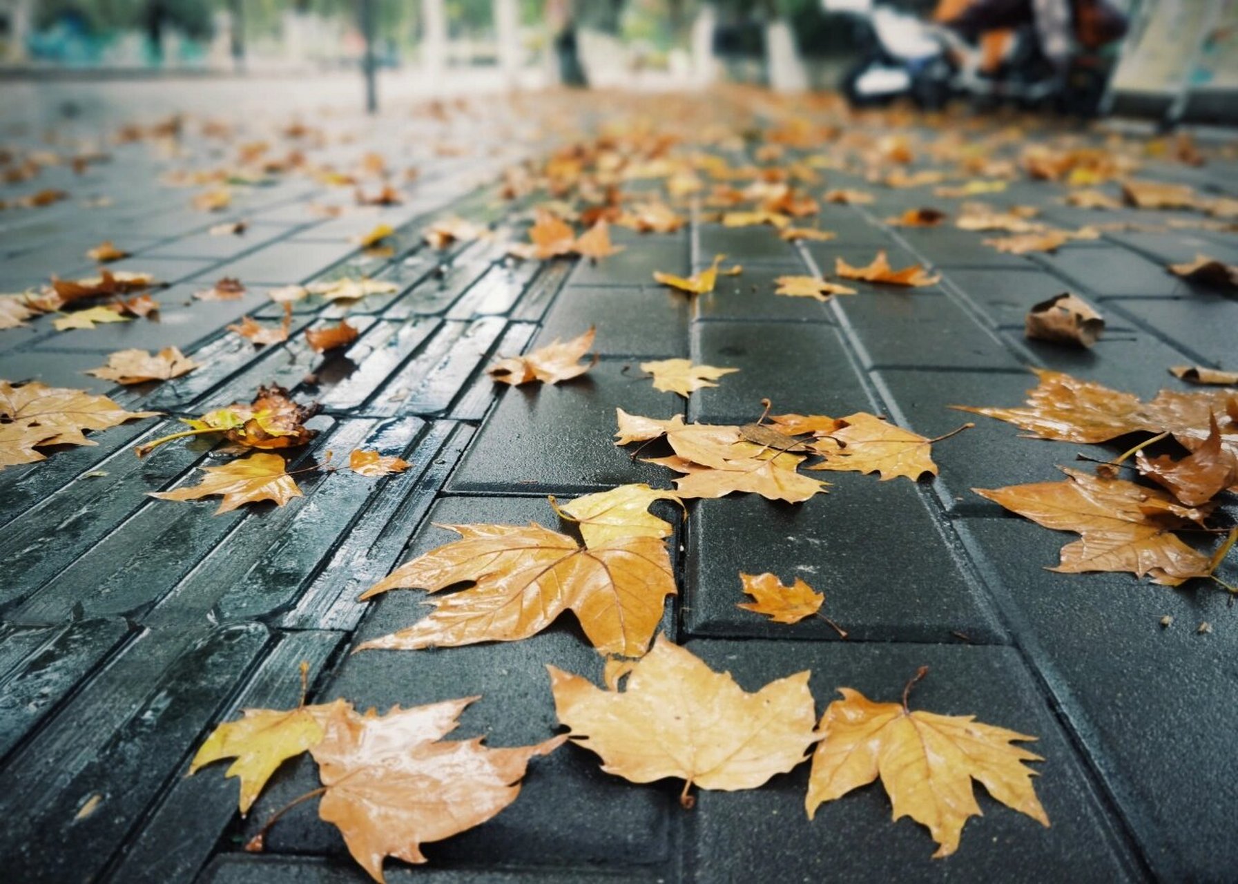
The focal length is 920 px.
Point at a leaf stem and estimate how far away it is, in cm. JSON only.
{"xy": [275, 818], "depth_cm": 44.4}
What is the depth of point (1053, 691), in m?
0.520
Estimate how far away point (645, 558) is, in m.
0.613
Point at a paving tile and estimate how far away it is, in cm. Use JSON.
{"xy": [504, 684], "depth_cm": 52.8}
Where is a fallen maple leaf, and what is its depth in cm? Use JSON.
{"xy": [535, 587], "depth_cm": 59.3}
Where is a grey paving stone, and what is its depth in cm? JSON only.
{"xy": [866, 807], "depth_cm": 45.4}
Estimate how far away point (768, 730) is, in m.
0.488
